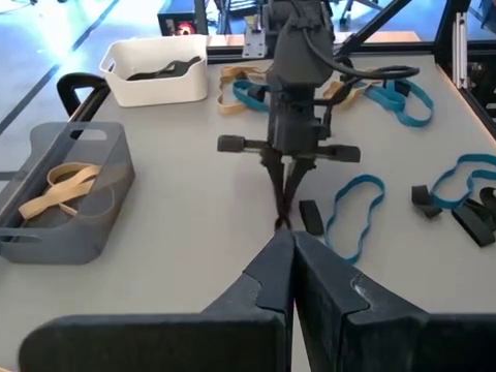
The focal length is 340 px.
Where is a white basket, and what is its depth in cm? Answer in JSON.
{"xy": [136, 56], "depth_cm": 71.9}
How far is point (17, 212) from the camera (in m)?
0.43
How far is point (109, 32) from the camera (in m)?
3.18
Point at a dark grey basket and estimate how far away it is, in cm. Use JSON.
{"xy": [56, 239], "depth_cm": 36.4}
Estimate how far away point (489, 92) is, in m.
0.73
